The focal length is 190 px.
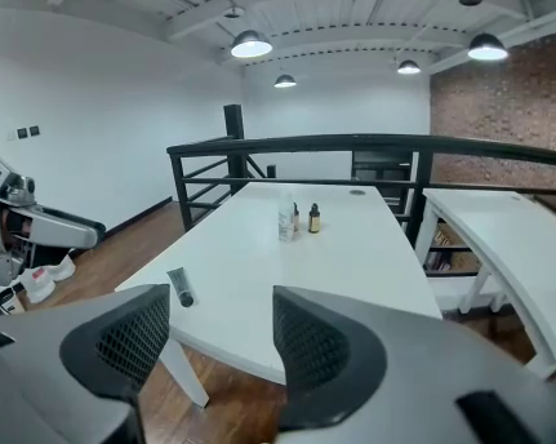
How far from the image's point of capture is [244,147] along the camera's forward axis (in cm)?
98.9

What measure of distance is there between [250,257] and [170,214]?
8.247ft

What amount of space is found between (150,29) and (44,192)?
275.0 cm

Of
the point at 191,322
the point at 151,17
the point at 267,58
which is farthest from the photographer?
the point at 267,58

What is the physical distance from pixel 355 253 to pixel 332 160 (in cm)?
555.9

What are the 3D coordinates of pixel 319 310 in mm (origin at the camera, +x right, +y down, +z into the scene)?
(20, 40, 89)

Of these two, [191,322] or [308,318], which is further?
[191,322]

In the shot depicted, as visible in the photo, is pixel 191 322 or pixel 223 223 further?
pixel 223 223

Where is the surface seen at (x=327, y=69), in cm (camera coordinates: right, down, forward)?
(159.1, -408.2, 449.2)

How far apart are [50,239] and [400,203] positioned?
700.5cm

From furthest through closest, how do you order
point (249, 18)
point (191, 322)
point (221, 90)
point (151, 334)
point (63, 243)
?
point (221, 90) → point (249, 18) → point (191, 322) → point (63, 243) → point (151, 334)

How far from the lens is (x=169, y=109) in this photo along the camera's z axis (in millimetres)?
2404

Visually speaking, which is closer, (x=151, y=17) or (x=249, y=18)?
(x=151, y=17)

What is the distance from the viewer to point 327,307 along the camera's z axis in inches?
3.55

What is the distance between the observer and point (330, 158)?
551.2 cm

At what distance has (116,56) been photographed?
1.299 meters

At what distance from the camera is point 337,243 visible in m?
0.513

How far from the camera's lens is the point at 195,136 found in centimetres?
314.4

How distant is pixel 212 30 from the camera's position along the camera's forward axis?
7.925ft

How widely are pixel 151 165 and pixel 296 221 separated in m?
2.671

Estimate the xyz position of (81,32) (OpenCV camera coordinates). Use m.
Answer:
(-1.989, -2.030, 0.765)

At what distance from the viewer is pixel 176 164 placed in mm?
1137

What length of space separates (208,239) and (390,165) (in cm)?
649.7
